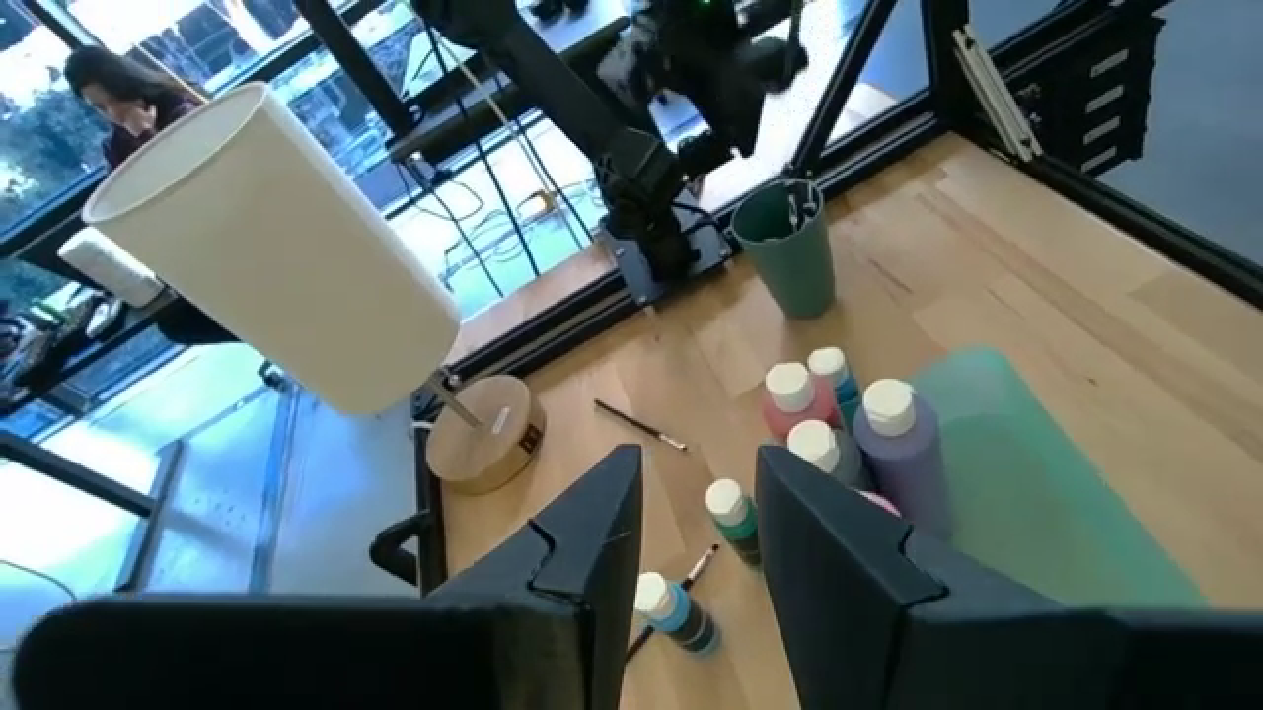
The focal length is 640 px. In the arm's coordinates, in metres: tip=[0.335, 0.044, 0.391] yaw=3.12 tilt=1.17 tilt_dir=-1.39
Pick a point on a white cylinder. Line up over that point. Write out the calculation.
White cylinder: pixel (229, 206)
Spot straight below the gripper: below the picture
Gap right in the picture ~ -0.318 m
Gap up in the picture ~ 0.311 m
Picture right, in the arm's axes = (cos(yaw), sin(yaw)) = (cos(3.12), sin(3.12)) = (-1.000, 0.022)
Picture up, in the arm's axes = (-sin(yaw), cos(yaw)) = (-0.022, -1.000)
Move = gap right * picture right + gap up * picture up = -0.318 * (-1.000, 0.022) + 0.311 * (-0.022, -1.000) = (0.311, -0.318) m
New position = tip + move = (0.335, 0.044) + (0.311, -0.318) = (0.646, -0.274) m
Length of the move = sqrt(0.311**2 + (-0.318)**2) = 0.445 m
Lined up before moving (within 0.02 m)? 0.445 >= 0.02, so no
